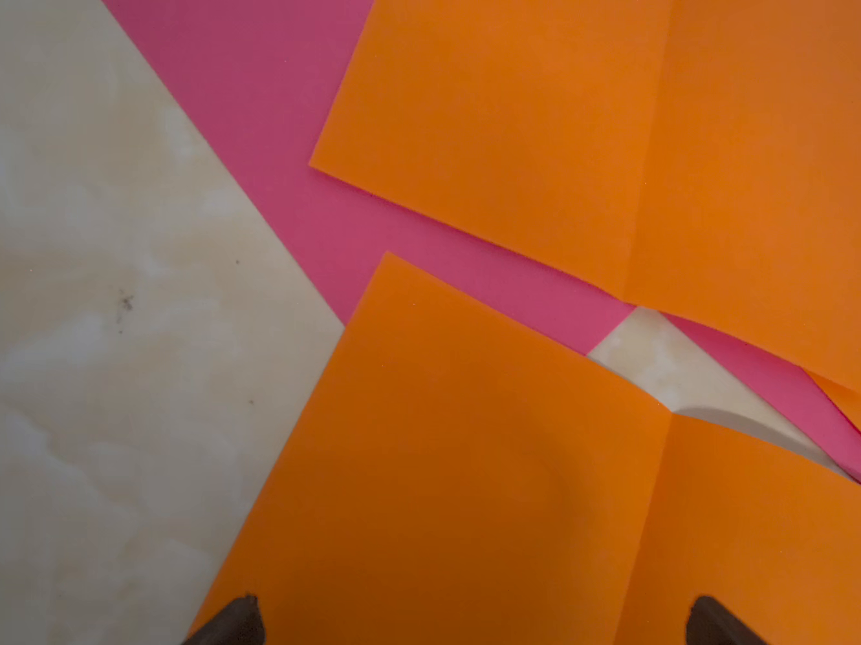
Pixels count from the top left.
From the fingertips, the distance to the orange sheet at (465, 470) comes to 3 cm.
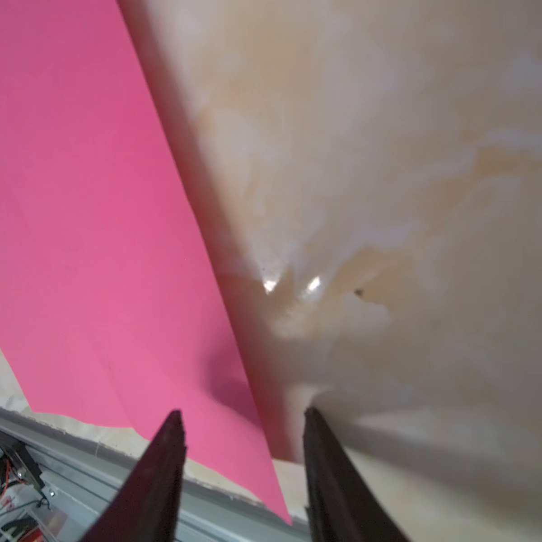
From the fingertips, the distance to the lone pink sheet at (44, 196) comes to 11 cm.
